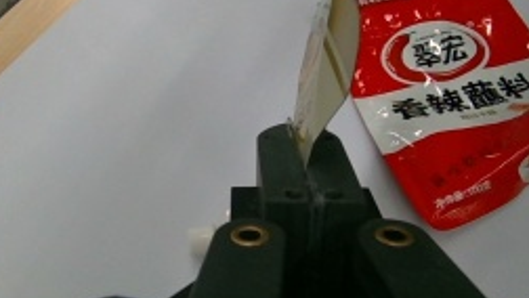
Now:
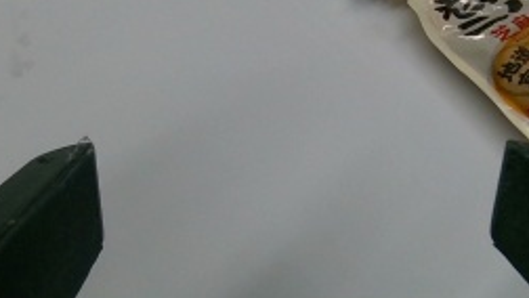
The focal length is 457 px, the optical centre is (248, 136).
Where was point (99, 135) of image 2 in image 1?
out of view
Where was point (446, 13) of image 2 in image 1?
hidden
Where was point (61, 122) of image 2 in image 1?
out of view
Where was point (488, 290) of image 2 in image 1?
out of view
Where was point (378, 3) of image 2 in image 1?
hidden
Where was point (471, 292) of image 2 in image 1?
out of view
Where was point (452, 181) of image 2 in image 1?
out of view
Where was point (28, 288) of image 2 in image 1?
on the gripper
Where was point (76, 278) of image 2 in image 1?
on the gripper
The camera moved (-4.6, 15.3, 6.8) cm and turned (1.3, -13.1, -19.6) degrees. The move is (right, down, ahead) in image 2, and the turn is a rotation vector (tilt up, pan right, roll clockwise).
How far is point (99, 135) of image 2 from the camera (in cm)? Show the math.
Match in image 1: out of view, so can't triangulate
Depth ~ 19.6 cm
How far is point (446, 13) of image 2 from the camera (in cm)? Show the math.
Match in image 1: hidden, so can't triangulate
Depth ~ 20.8 cm
